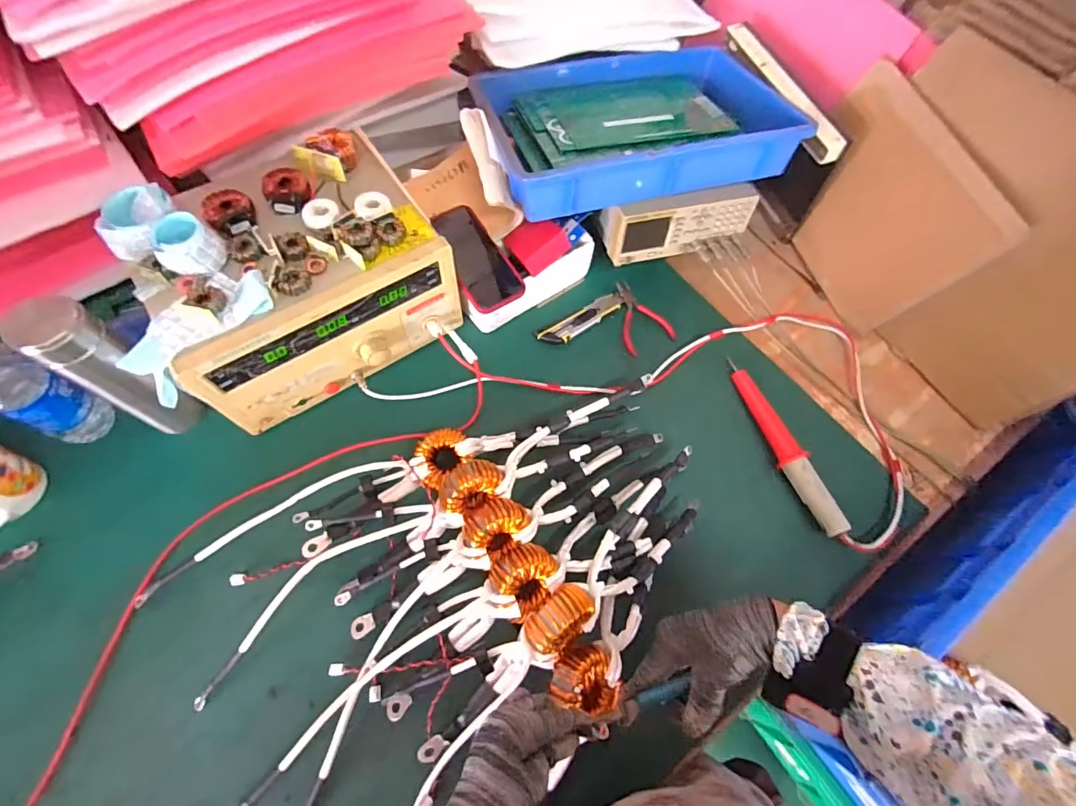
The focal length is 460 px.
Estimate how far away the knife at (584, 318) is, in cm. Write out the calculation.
Opposite edges: (541, 341), (620, 296)
Real size parallel to the image plane: about 13.9 cm
Size in the image = sqrt((620 - 541)^2 + (341 - 296)^2) = 91 px
Depth = focal length * real size / size in the image = 460 * 13.9 / 91 = 70.3 cm
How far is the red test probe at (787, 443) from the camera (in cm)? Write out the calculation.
Opposite edges: (729, 363), (846, 536)
Real size parallel to the image plane: about 27.9 cm
Size in the image = sqrt((846 - 729)^2 + (536 - 363)^2) = 209 px
Depth = focal length * real size / size in the image = 460 * 27.9 / 209 = 61.4 cm
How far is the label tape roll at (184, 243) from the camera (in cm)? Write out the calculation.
Opposite edges: (151, 244), (224, 244)
Real size parallel to the image plane: about 7.7 cm
Size in the image = 224 - 151 = 73 px
Depth = focal length * real size / size in the image = 460 * 7.7 / 73 = 48.5 cm
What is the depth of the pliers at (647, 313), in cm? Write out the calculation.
Opposite edges: (616, 285), (675, 341)
Real size parallel to the image plane: about 12.6 cm
Size in the image = sqrt((675 - 616)^2 + (341 - 285)^2) = 81 px
Depth = focal length * real size / size in the image = 460 * 12.6 / 81 = 71.6 cm
